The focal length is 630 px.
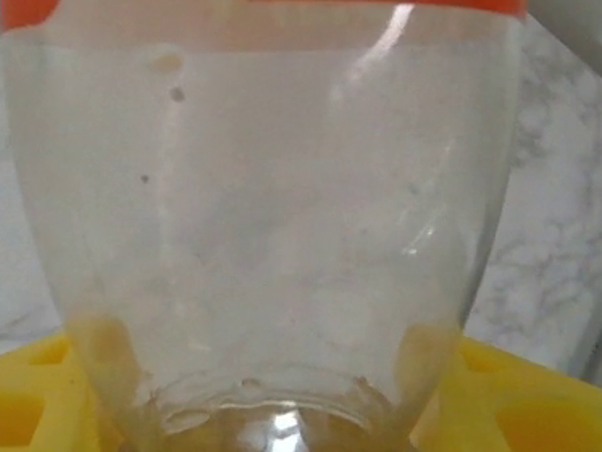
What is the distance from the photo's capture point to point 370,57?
5.7 cm

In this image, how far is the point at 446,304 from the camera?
0.070 m

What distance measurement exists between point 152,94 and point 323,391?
33 millimetres

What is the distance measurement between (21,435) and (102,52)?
4.2cm

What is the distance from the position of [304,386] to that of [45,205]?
0.108ft

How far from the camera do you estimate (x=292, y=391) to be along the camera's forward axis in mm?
64

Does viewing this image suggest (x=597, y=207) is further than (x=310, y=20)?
Yes

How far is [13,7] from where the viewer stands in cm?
6.2

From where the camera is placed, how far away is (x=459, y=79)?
0.062m

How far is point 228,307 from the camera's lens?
0.199 ft

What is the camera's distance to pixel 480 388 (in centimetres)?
7.7

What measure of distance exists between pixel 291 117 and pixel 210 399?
1.14 inches

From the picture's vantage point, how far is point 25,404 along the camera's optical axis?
0.071m

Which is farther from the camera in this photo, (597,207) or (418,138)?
(597,207)

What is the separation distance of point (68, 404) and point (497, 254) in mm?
374

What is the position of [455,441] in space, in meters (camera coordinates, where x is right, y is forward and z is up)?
(0.017, 0.073, -0.023)

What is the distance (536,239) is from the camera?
43.3 cm

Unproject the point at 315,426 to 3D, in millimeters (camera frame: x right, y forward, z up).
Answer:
(1, 65, -20)

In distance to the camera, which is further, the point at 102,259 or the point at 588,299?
the point at 588,299

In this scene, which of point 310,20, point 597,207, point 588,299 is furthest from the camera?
point 597,207

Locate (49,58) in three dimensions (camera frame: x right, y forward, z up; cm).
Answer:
(-2.5, 5.9, 1.6)

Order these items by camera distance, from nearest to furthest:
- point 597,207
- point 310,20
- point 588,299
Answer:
point 310,20 < point 588,299 < point 597,207

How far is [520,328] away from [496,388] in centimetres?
33.9
